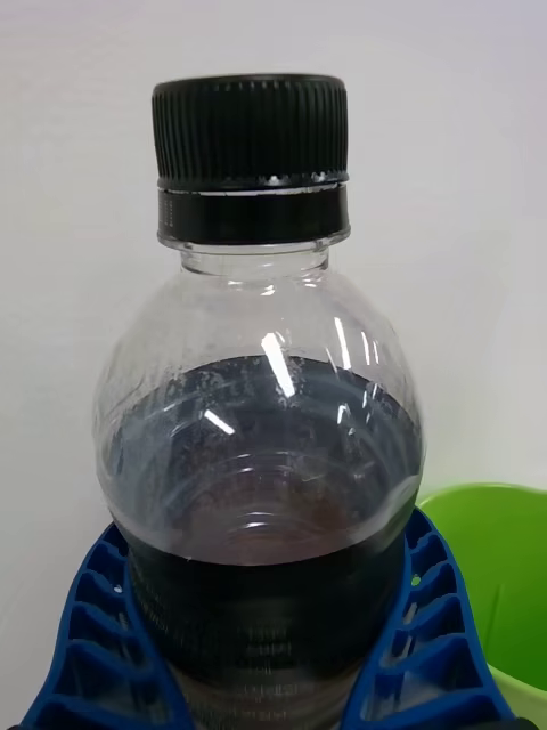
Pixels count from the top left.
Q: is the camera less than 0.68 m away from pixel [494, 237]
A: yes
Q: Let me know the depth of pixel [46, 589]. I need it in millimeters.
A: Around 201 mm.
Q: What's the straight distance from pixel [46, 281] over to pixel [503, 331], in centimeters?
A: About 31.9 cm, straight-line.
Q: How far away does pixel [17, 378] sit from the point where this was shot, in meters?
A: 0.180 m or so.
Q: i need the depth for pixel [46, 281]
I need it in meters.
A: Maybe 0.176 m.
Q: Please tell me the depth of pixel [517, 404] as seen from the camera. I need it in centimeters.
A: 39.2 cm.
